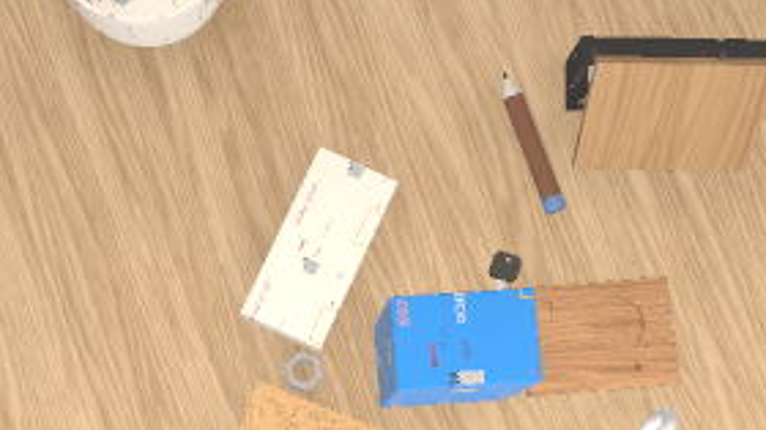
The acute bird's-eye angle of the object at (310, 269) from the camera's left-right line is 66°.
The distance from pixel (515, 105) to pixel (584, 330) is 18 cm.
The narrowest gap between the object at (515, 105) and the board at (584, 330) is 5 cm.
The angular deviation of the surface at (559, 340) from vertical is 90°.
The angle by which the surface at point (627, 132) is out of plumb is 35°.
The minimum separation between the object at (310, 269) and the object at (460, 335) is 3 cm.
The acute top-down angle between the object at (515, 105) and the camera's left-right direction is 70°.
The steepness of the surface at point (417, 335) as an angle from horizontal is 0°.
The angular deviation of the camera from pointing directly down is 14°.
